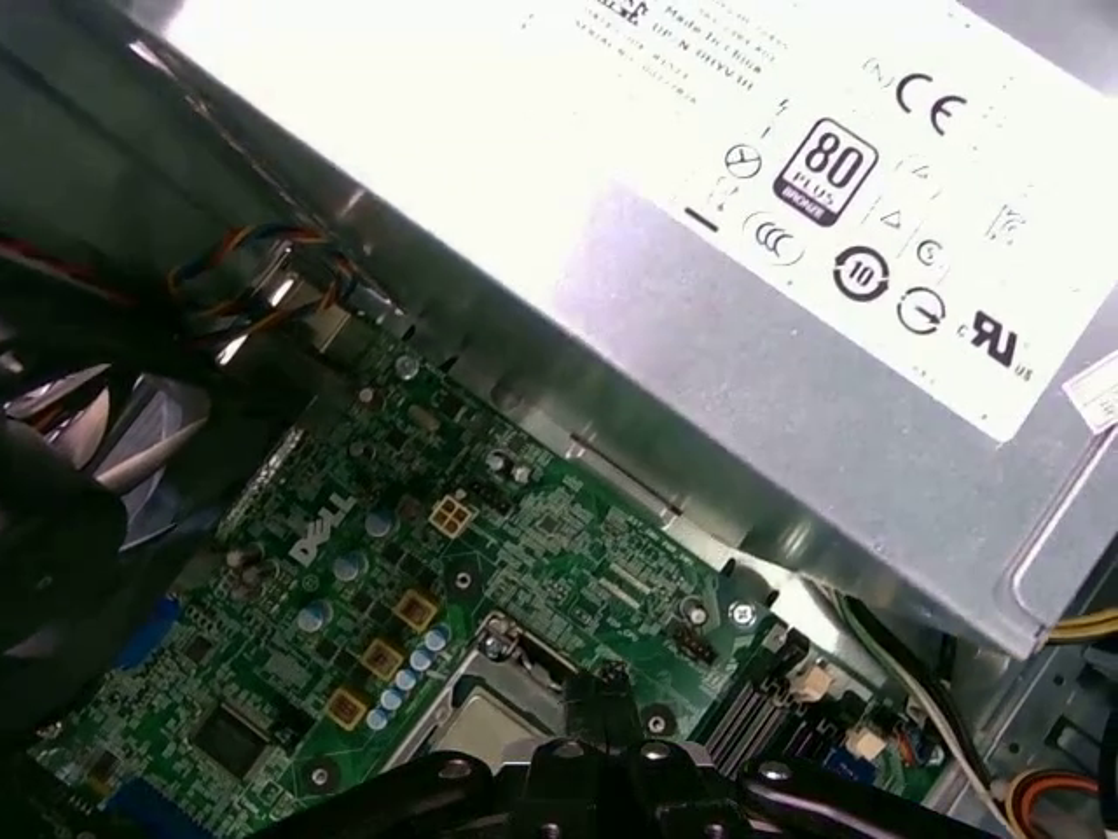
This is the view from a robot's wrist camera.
From the camera's view, relative to the green circuit board at <406, 490>, the chip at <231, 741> is on the left.
For the green circuit board at <406, 490> versus the chip in the camera frame, the vertical direction is up.
